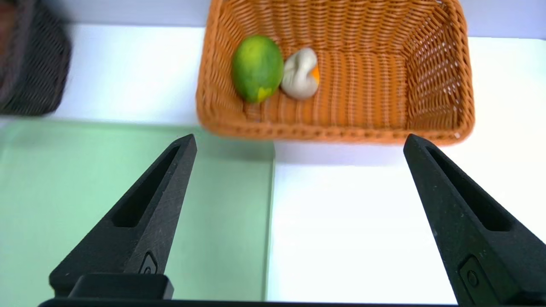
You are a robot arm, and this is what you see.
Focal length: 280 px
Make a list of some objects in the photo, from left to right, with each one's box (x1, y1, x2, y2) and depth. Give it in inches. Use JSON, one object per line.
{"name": "green mat", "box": [0, 120, 274, 307], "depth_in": 14.6}
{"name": "dark brown wicker basket", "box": [0, 0, 71, 116], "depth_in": 13.5}
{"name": "brown wicker basket", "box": [196, 0, 474, 144], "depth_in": 15.1}

